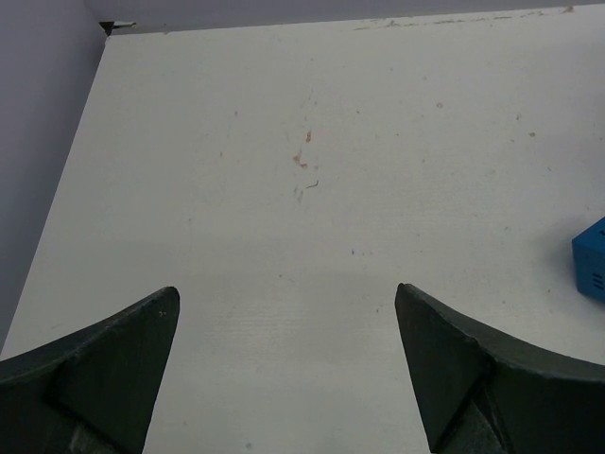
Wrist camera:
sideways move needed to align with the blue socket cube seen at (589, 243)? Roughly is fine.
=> From here, 10 inches to the right.
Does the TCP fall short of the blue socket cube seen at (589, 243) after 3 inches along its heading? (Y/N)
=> Y
